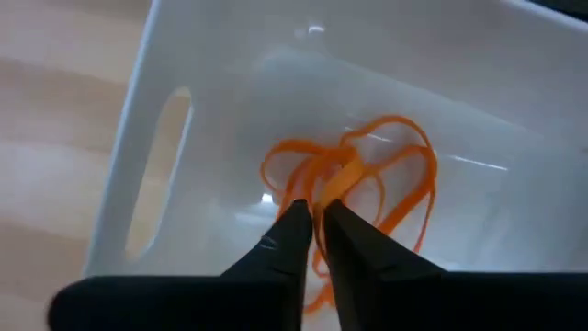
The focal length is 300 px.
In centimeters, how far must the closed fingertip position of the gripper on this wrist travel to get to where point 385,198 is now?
5.1

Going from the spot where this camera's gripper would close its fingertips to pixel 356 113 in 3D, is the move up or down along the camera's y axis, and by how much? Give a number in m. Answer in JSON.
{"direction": "up", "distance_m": 0.042}

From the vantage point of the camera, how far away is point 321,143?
0.473 ft

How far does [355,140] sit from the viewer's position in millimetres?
143

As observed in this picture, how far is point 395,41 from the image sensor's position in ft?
0.440

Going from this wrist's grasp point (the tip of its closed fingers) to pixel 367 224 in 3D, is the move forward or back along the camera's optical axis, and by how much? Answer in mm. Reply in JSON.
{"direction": "back", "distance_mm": 26}

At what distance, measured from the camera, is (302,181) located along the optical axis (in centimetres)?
14.7

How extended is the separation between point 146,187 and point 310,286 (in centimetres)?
10.0

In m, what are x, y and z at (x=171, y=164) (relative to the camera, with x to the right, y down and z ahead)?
(-0.062, 0.000, 0.154)

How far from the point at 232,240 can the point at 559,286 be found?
14.0cm

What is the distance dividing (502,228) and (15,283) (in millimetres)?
264

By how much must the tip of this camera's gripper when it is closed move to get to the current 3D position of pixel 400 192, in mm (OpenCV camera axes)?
(42, -5, 36)

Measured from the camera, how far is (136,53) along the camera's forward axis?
14.6 cm

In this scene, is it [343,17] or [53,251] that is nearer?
[343,17]

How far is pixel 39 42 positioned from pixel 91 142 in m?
0.054

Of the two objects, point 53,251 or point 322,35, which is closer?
point 322,35

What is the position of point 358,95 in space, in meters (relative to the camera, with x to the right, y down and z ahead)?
(0.031, -0.032, 0.140)

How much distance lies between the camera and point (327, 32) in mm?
136

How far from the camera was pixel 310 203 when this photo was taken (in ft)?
0.479

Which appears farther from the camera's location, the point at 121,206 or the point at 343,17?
the point at 121,206

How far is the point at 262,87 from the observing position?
0.471ft

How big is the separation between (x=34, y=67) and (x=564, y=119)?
25.6cm

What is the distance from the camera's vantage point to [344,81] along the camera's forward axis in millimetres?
140

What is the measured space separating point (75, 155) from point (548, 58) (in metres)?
0.232

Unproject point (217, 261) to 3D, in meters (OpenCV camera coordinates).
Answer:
(-0.040, 0.052, 0.160)
